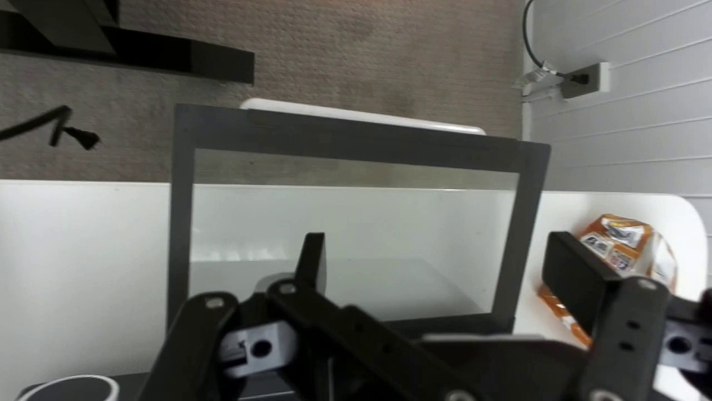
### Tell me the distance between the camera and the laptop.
Not in this picture

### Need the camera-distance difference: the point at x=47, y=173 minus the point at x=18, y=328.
651mm

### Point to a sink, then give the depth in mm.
No sink in this image

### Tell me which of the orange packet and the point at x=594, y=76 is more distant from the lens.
The point at x=594, y=76

